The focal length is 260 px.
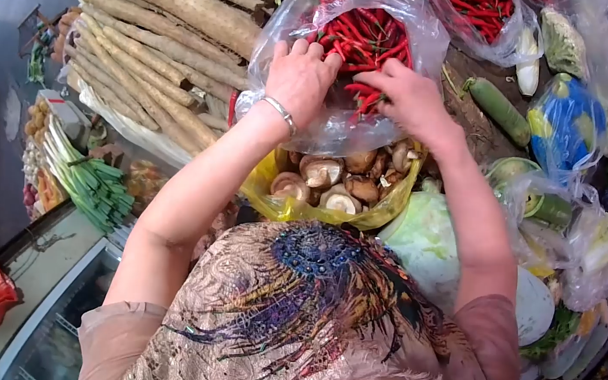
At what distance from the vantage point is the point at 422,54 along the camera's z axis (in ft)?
1.01

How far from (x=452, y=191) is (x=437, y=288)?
200mm

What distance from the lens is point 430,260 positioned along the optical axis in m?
0.38

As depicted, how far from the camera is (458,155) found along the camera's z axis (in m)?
0.28

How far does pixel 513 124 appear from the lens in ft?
1.28

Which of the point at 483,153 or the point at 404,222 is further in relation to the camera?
the point at 483,153

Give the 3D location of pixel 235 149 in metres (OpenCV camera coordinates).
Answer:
(-0.074, -0.043, 0.275)

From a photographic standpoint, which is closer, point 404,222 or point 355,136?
point 355,136

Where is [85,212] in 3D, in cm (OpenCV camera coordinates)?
(-104.9, 13.0, 94.8)

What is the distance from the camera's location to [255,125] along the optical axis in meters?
0.28

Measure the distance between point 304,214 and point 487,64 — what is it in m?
0.48

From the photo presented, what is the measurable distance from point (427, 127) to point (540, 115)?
35.8 centimetres

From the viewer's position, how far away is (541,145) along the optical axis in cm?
37.8

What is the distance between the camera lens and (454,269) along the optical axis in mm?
374

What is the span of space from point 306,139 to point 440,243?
0.853 feet

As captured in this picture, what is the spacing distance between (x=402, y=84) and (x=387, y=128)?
2.78 inches

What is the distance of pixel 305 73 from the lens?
27.9 centimetres

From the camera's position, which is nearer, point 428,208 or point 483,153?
point 428,208

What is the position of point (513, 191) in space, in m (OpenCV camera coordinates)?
(0.381, 0.010, 0.368)

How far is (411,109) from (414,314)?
22.9cm

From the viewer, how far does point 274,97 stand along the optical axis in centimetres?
28.2
